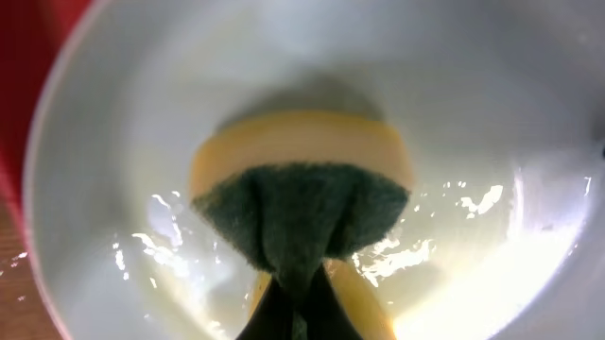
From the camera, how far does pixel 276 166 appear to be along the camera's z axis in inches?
3.36

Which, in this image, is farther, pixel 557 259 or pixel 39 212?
pixel 557 259

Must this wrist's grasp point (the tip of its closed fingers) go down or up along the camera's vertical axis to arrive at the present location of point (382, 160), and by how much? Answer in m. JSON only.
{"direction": "up", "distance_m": 0.037}

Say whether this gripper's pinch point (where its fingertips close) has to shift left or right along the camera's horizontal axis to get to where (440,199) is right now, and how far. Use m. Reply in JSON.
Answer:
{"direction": "right", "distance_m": 0.045}

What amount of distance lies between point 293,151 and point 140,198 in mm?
49

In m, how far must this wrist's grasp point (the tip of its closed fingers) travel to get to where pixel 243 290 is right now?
0.025

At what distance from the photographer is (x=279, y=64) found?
0.081 m

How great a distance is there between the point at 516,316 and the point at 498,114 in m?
0.082

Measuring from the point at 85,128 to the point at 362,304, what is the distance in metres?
0.098

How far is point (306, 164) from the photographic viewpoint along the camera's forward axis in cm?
8.5

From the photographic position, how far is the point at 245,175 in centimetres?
8.7

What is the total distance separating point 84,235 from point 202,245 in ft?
0.112

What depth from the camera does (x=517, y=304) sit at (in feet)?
0.375

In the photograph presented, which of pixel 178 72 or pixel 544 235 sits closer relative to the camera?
pixel 178 72

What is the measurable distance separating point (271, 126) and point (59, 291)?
0.279 feet

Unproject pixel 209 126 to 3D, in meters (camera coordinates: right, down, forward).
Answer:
(-0.027, -0.013, 0.086)

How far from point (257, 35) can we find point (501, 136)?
7.6 centimetres

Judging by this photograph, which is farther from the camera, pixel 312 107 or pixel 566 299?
pixel 566 299

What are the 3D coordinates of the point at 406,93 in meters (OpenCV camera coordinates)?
(0.029, -0.022, 0.086)

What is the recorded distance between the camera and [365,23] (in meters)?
0.078

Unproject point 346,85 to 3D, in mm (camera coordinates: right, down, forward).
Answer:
(12, -24, 84)

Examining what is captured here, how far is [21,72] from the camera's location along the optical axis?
0.078 meters

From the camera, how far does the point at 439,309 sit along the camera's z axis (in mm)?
113

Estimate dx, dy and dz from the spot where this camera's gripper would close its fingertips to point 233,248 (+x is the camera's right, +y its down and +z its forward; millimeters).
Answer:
(-22, -8, 4)

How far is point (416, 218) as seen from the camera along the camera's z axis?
3.97 inches
